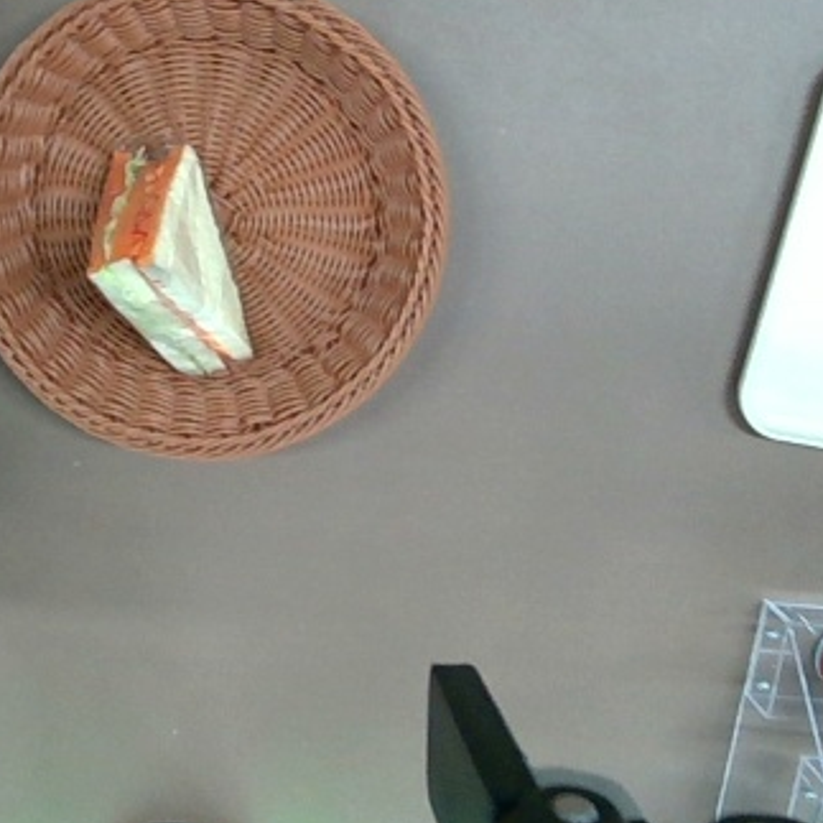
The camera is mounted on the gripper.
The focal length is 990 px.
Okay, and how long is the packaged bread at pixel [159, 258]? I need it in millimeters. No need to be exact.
142
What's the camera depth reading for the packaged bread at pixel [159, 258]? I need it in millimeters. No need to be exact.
514
